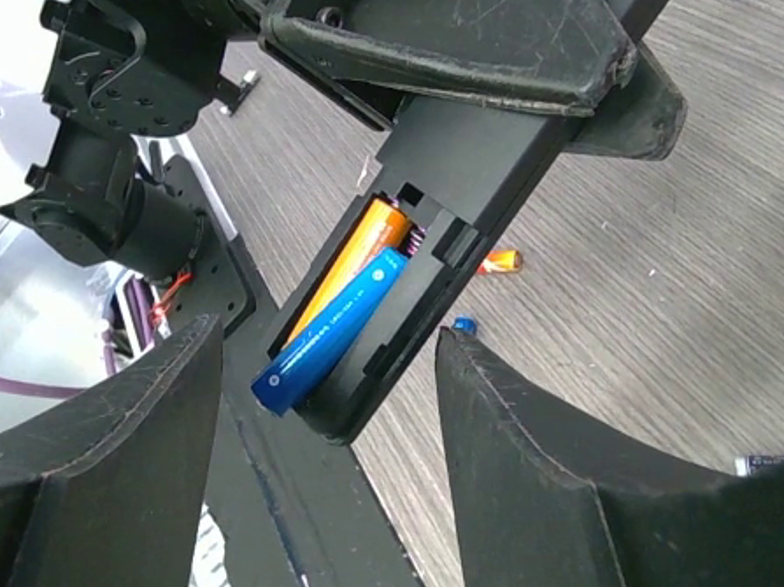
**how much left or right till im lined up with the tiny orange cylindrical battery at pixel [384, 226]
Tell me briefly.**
Best guess: 1.3 cm right.

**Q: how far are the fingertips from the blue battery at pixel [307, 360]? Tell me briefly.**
About 0.8 cm straight-line.

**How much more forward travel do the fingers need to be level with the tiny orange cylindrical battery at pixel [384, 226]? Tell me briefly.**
The tiny orange cylindrical battery at pixel [384, 226] is 1.8 cm ahead.

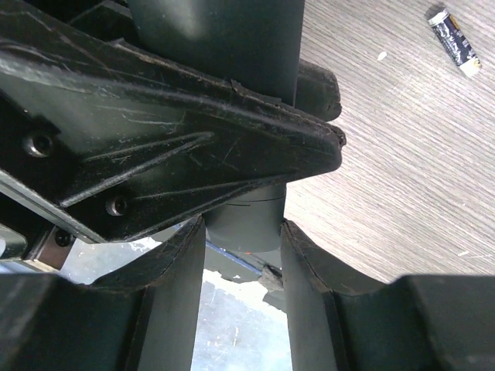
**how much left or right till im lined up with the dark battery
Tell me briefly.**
Best guess: 10.9 cm right.

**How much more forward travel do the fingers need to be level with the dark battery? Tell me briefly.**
The dark battery is 9.3 cm ahead.

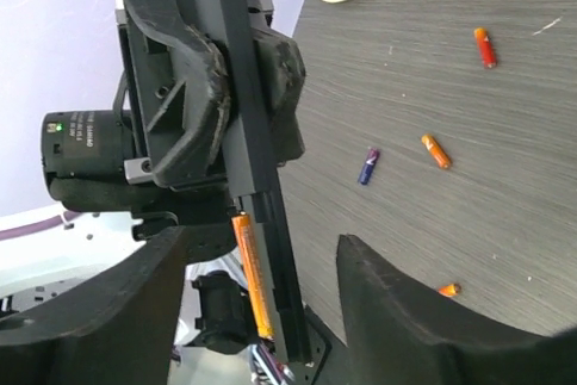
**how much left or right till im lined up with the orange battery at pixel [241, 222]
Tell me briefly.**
Best guess: 0.6 cm left.

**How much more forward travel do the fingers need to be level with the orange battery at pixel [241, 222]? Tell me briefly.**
The orange battery at pixel [241, 222] is 0.7 cm ahead.

